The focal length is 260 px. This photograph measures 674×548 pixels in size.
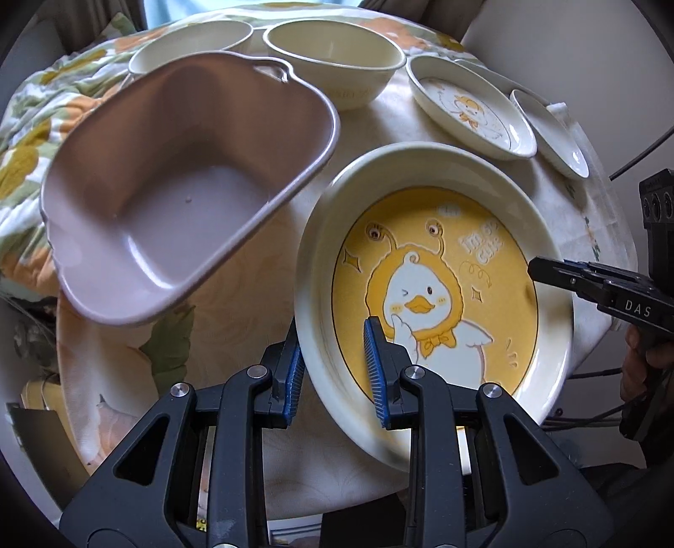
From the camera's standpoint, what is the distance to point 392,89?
0.707 feet

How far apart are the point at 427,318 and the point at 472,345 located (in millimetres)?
34

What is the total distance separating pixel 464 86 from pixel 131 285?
39.9cm

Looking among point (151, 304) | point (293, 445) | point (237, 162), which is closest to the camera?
point (151, 304)

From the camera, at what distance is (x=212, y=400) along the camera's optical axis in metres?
0.07

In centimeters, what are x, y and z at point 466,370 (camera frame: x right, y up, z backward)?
(7.2, -6.1, -12.1)

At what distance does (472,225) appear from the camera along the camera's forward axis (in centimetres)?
15.4

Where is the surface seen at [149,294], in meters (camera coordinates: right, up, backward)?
(-0.099, -0.018, -0.111)

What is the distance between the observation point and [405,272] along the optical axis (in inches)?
5.32

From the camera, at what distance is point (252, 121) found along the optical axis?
0.13 m

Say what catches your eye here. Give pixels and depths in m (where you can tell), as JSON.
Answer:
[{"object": "white oval dish", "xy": [551, 130]}, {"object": "mauve plastic tub", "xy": [181, 189], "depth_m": 0.138}, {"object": "small duck plate", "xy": [467, 105], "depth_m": 0.241}]

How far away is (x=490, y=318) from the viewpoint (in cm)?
13.4

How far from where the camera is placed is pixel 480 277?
14.3 cm

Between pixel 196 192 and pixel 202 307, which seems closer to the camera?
pixel 202 307

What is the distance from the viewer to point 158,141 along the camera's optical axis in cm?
13.2

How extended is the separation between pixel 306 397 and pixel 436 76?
0.35m

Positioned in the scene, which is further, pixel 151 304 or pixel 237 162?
pixel 237 162

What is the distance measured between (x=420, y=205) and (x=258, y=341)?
0.12 metres
